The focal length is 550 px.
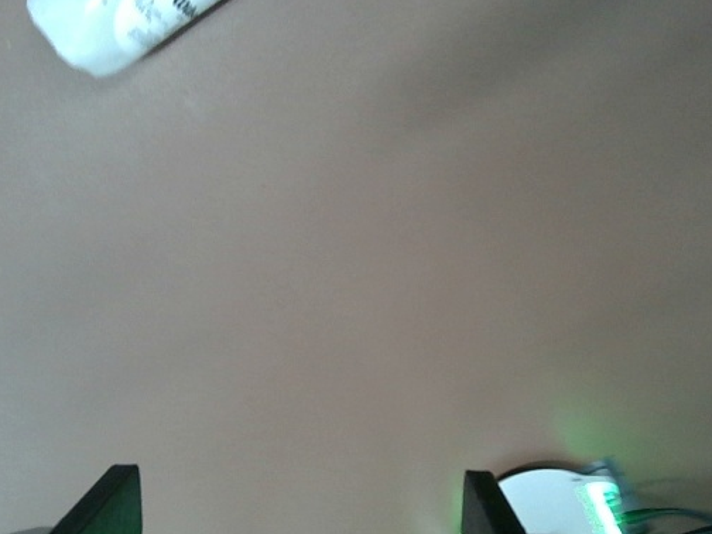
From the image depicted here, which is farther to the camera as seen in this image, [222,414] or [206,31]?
[222,414]

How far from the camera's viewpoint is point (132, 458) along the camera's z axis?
2.008ft

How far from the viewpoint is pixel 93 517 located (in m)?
0.12

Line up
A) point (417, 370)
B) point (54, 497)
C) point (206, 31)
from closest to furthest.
1. point (206, 31)
2. point (417, 370)
3. point (54, 497)

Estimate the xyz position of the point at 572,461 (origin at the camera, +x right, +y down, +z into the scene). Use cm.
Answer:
(25.2, 22.7, 63.2)

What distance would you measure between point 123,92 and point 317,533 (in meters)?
0.56

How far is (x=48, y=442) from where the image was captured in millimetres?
598

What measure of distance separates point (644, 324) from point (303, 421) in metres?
0.36

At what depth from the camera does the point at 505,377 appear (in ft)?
1.87

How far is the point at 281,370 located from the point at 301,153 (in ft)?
0.75

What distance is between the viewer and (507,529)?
0.383 feet

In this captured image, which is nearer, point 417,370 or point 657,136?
point 657,136

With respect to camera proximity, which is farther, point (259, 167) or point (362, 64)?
point (259, 167)

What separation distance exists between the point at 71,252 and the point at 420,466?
439 mm

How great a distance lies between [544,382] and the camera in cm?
57.4

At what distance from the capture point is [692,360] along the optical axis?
566mm

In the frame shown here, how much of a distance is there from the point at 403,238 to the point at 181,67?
0.747ft

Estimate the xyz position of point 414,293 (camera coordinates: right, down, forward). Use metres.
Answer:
(0.055, 0.025, 0.519)

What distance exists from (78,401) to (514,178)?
494 mm

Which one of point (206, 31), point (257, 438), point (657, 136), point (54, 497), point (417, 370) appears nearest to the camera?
point (206, 31)

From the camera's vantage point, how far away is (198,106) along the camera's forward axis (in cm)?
43.3

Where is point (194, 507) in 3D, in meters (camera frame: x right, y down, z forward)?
(-0.200, 0.298, 0.655)

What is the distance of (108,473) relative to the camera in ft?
0.45
